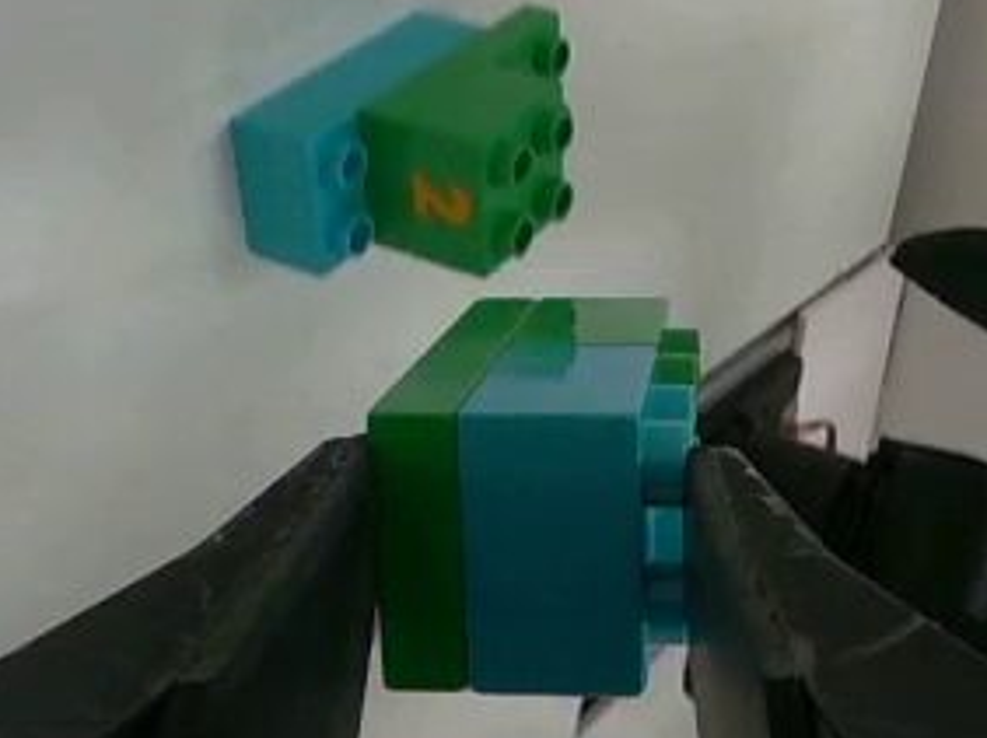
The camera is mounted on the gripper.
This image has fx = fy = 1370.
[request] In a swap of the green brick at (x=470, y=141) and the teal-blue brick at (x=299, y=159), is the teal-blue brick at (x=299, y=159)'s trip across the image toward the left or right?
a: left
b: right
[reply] b
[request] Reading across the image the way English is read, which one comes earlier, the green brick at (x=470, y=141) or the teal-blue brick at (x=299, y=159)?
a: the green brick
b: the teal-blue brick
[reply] b
